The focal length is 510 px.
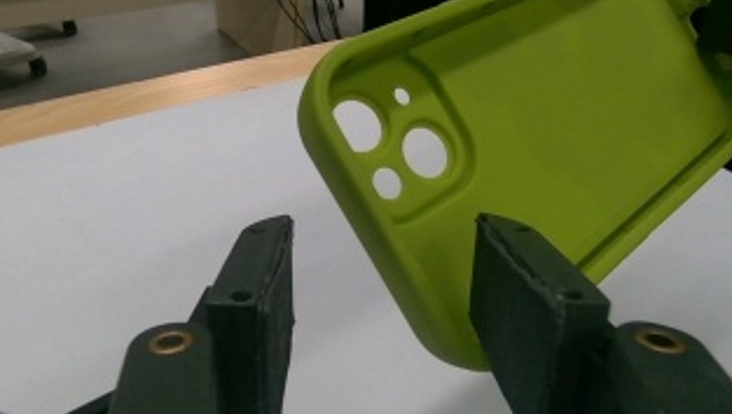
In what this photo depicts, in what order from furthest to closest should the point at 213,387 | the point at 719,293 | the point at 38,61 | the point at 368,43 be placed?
the point at 38,61, the point at 719,293, the point at 368,43, the point at 213,387

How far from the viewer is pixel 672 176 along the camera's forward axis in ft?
0.523

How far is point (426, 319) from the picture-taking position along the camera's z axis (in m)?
0.096

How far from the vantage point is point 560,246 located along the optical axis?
0.132 meters

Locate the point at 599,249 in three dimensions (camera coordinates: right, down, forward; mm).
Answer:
(61, 11, 136)

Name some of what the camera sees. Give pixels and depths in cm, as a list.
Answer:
- green phone case (550, 122): 14.3 cm

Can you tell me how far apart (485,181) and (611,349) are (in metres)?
0.064

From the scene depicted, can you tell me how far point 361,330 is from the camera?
0.261m

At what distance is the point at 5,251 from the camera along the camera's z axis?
27.1cm

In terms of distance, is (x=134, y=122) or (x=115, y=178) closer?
(x=115, y=178)

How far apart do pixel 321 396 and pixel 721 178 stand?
0.362 m

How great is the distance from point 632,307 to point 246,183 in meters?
0.250

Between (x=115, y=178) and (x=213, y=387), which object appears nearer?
(x=213, y=387)

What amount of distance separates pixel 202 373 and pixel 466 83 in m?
0.098

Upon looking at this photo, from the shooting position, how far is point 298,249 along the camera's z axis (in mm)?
301

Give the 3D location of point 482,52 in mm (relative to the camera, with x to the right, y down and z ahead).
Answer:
(30, -40, 137)

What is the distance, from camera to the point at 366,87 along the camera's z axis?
0.121 metres

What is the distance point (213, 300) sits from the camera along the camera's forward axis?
0.074m
